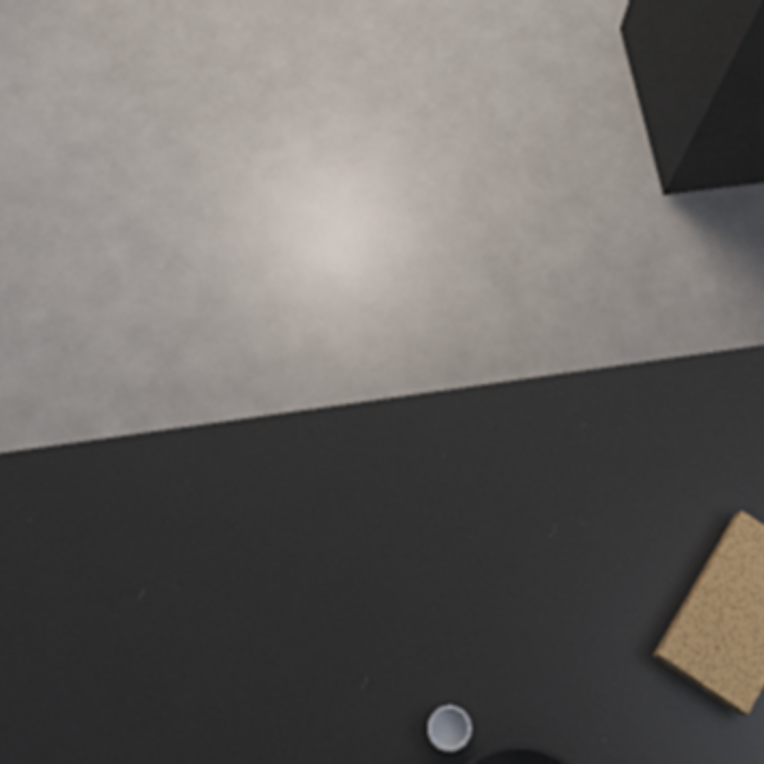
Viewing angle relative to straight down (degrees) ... 19
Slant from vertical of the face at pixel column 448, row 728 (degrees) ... 90
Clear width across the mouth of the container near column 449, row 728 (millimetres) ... 30
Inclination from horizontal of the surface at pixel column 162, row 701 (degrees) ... 0
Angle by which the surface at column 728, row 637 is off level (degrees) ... 0
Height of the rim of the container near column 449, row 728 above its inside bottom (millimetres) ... 10
